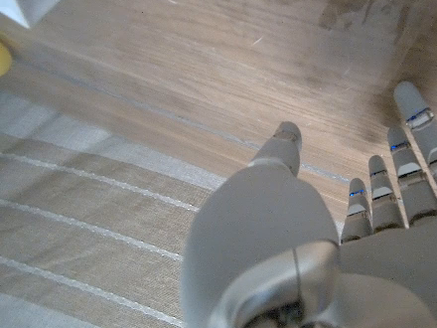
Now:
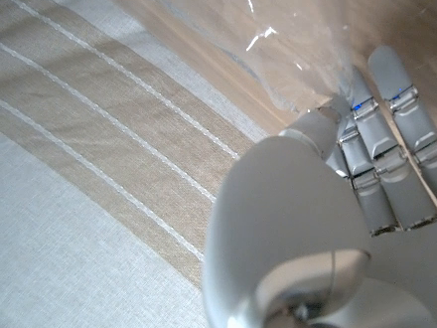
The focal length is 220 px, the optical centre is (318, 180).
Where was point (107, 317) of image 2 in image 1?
out of view
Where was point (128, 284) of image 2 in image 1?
out of view
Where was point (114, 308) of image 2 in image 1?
out of view
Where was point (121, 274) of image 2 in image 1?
out of view
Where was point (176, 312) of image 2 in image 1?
out of view
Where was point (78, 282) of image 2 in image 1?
out of view
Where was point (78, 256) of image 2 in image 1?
out of view
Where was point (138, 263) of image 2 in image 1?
out of view
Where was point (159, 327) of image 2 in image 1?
out of view
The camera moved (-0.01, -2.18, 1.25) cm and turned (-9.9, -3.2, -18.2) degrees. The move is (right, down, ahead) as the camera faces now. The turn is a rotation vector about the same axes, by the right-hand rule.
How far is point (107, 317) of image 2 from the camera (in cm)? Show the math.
Same point in image 1: out of view, so can't triangulate
Depth by eye: about 46.0 cm
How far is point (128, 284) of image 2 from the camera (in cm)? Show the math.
Same point in image 1: out of view, so can't triangulate
Depth by eye: about 47.0 cm
